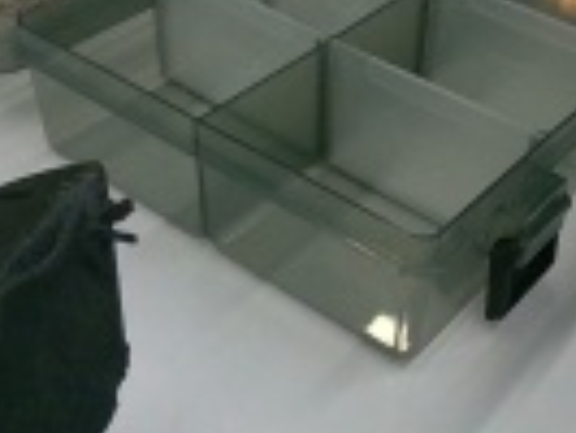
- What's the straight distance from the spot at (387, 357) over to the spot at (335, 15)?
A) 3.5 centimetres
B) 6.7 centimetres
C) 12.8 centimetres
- C
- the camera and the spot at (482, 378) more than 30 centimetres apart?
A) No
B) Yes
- A
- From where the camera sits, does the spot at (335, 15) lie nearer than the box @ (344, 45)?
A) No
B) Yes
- A
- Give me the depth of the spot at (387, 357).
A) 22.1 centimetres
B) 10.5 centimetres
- A
